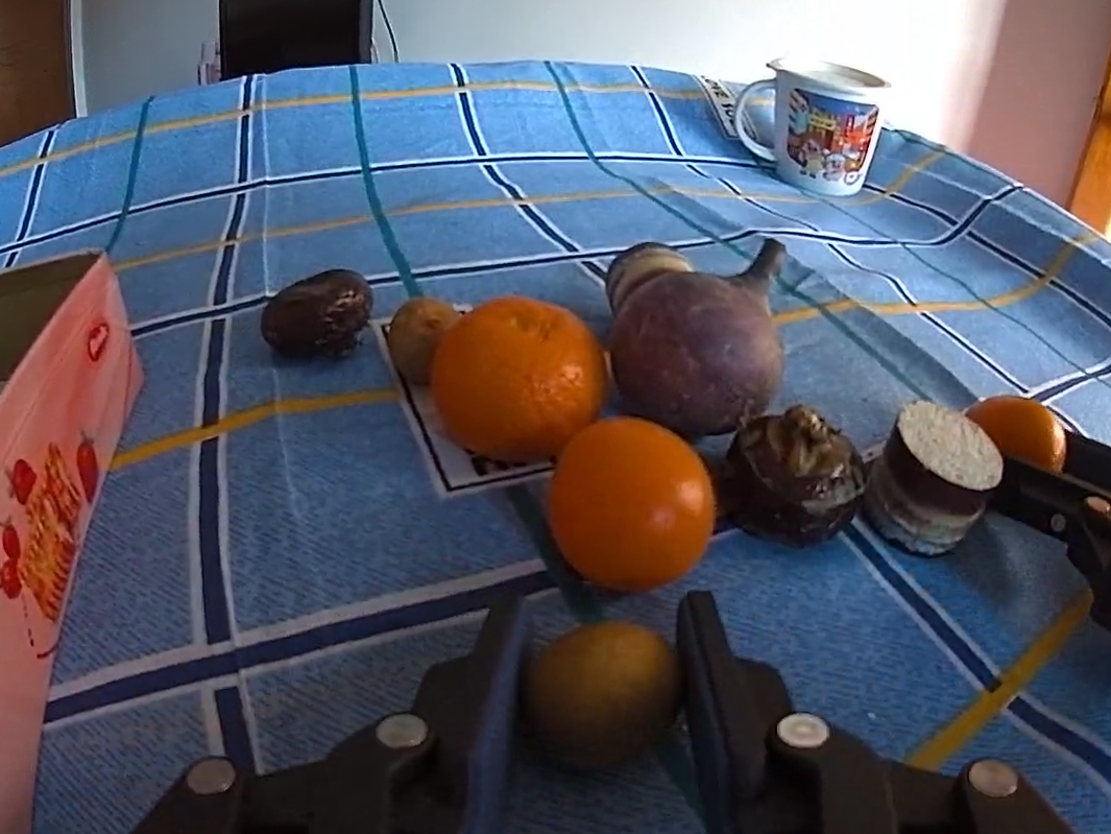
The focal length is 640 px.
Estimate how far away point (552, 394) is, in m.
0.152
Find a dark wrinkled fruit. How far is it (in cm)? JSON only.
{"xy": [794, 473], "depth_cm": 14.8}
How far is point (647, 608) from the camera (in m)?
0.136
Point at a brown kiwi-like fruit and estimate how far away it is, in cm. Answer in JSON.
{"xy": [601, 692], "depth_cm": 9.6}
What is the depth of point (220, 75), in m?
1.638
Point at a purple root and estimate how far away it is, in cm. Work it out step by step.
Position in the image: (695, 358)
Opposite edges: (613, 375), (778, 327)
Size in pixels = sqrt((778 - 613)**2 + (375 - 327)**2) = 172 px
Actual size ~ 4.5 cm
Distance = focal length * actual size / size in pixels = 640 * 4.5 / 172 = 16.7 cm
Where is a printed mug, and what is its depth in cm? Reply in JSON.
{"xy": [825, 139], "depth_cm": 41.6}
